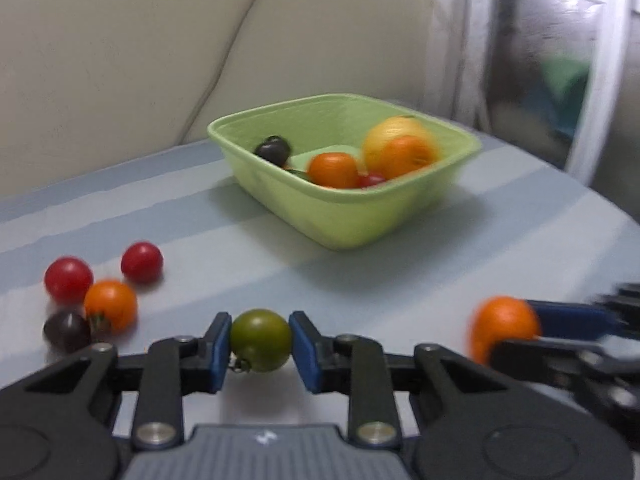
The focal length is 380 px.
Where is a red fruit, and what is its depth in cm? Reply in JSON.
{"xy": [143, 261], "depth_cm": 20.8}
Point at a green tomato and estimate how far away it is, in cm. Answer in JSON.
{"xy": [260, 339], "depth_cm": 13.4}
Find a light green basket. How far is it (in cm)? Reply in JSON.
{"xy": [325, 123], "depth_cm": 35.7}
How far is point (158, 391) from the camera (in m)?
0.074
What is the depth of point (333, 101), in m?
0.354
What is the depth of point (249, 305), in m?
0.199
